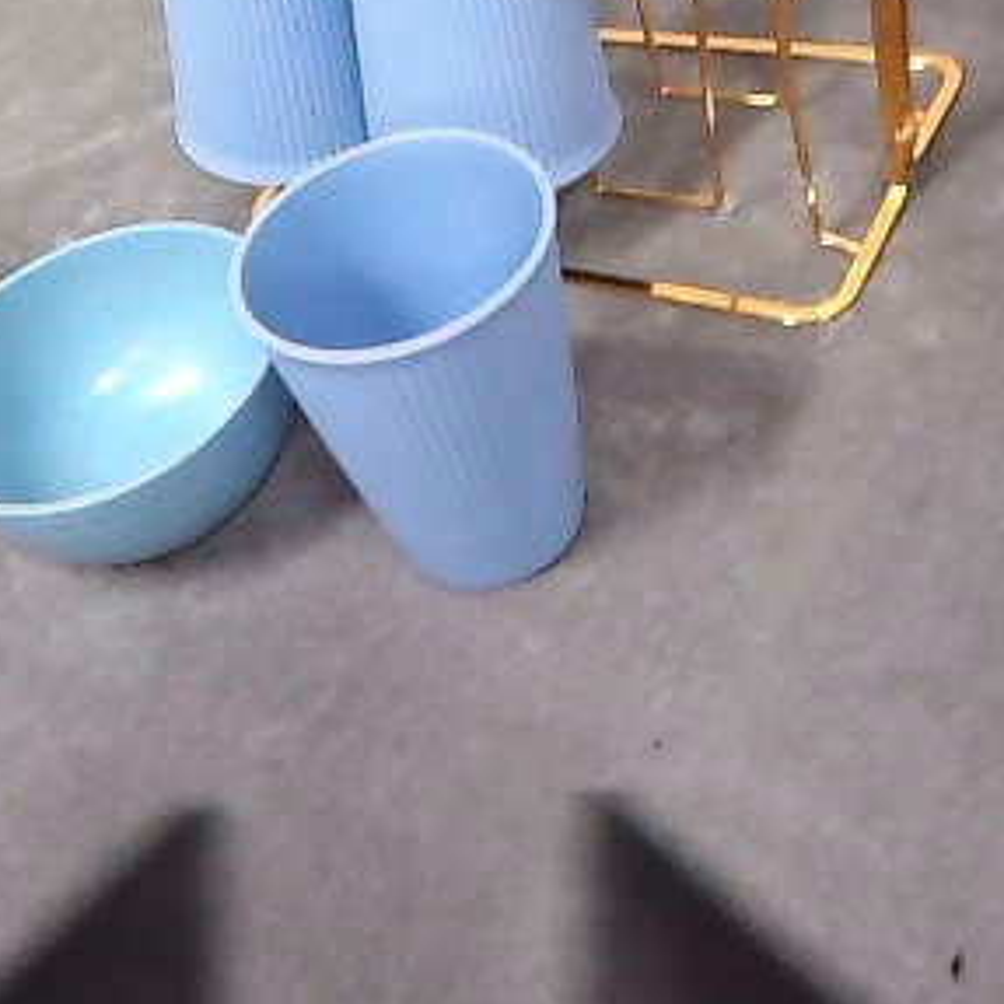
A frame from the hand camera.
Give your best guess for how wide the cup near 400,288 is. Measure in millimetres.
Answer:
71
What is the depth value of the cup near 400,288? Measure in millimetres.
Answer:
427
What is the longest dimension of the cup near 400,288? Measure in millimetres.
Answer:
118
